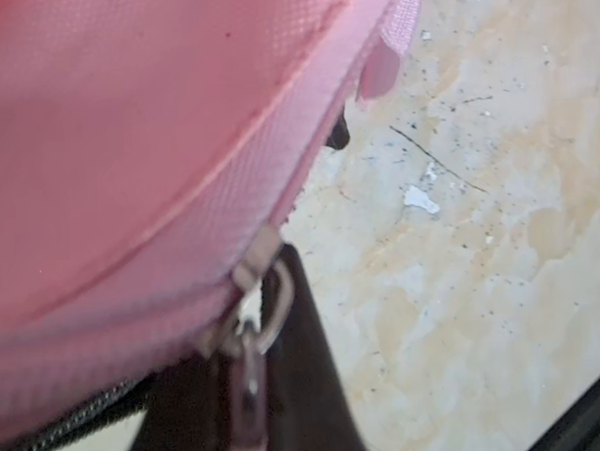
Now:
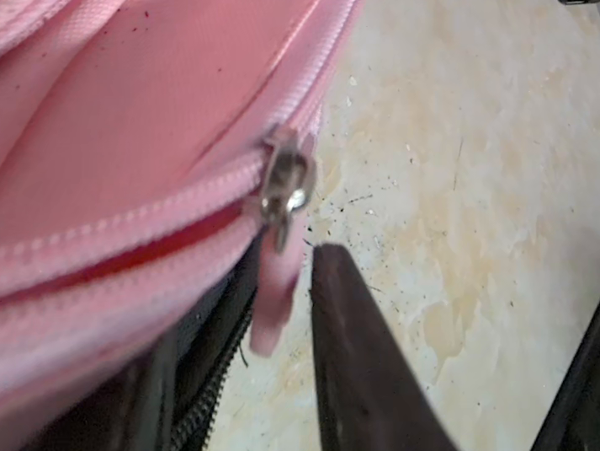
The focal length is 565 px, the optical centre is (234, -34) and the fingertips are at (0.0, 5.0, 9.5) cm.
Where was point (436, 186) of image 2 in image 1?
[572, 92]
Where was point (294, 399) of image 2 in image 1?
[375, 278]
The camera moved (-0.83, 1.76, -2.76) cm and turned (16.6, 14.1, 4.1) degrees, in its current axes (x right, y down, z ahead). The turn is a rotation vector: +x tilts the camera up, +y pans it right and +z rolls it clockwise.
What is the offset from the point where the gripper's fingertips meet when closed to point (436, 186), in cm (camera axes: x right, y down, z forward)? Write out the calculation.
Match in image 1: (572, 92)
Lens distortion: small, but non-square pixels can throw off triangulation
Depth ~ 31.8 cm
Right of the camera ~ 11.4 cm
Down from the camera ~ 11.6 cm
From the fingertips = (right, down, depth) - fingertips = (11.4, 11.6, 31.8) - (0.0, 5.0, 9.5) = (11.4, 6.6, 22.3) cm
Between the fingers? no
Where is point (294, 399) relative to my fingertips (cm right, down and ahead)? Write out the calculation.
Match in image 1: (375, 278)
Lens distortion: small
With the camera's turn undone = (375, 278) rotated by (-16.6, -14.1, -4.1) degrees = (281, 511)
Shift in y = 511 - 399 = 112 px
Pixels from centre = 511 - (-34) = 545 px
Depth = (focal length * move down - pixels from centre * move ahead) / shift = (565 * 1.76 - 545 * (-2.76)) / 112 = (994.4 - (-1504.2)) / 112 = 2498.6 / 112 = 22.3 cm
Right of the camera ~ 2.3 cm
Down from the camera ~ 16.1 cm
From the fingertips = (right, down, depth) - fingertips = (2.3, 16.1, 22.3) - (0.0, 5.0, 9.5) = (2.3, 11.1, 12.8) cm
Between the fingers? no
